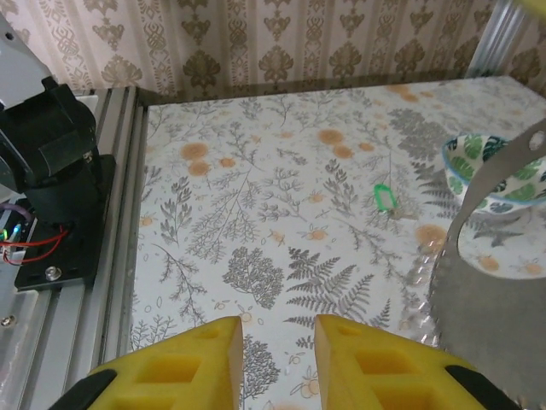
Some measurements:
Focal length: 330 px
Question: How far are the tips of the gripper jaws from the green-white patterned bowl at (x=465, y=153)?
(a) 1059 mm
(b) 667 mm
(c) 1680 mm
(d) 421 mm
Answer: d

